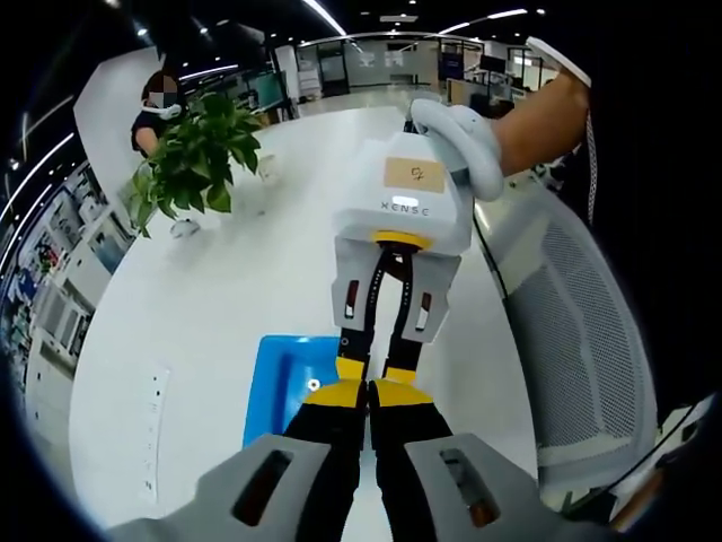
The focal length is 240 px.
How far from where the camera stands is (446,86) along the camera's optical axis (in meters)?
4.11

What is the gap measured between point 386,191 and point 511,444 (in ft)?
1.03

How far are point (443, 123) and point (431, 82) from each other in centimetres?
634.9

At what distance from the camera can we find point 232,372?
0.971 ft

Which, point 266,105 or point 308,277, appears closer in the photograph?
point 308,277

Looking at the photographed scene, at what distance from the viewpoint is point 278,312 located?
362 millimetres

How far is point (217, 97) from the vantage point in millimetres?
354

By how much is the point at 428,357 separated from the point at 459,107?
282mm

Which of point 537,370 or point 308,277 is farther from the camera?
point 308,277

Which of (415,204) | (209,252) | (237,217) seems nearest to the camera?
(415,204)

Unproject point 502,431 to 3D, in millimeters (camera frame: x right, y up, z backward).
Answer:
(167, -196, -209)

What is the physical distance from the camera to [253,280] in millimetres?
411

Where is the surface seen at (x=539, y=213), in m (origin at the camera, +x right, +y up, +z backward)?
(0.270, 0.091, -0.294)

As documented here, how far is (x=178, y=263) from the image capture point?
47.8 centimetres

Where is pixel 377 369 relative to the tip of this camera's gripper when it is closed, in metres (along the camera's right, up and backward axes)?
(0.010, -0.067, -0.175)

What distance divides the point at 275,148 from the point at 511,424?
1.19m

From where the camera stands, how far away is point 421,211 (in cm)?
9.1

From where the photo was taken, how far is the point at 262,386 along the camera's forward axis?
0.806ft

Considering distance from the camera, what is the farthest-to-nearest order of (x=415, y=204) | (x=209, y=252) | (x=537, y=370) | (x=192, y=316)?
(x=209, y=252) → (x=192, y=316) → (x=537, y=370) → (x=415, y=204)

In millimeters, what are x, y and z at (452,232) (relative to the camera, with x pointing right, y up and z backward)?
(37, 17, -96)

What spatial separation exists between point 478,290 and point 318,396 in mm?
330

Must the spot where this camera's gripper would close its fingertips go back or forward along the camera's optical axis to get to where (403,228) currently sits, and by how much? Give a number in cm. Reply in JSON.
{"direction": "back", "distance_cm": 1.8}

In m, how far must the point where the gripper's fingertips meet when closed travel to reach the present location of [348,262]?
0.08

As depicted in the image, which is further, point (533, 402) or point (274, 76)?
point (274, 76)

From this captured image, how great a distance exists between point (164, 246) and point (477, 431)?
2.883ft

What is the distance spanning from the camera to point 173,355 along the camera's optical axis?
1.025 feet

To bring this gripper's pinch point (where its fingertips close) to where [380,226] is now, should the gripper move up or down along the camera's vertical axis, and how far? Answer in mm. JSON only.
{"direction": "up", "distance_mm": 78}
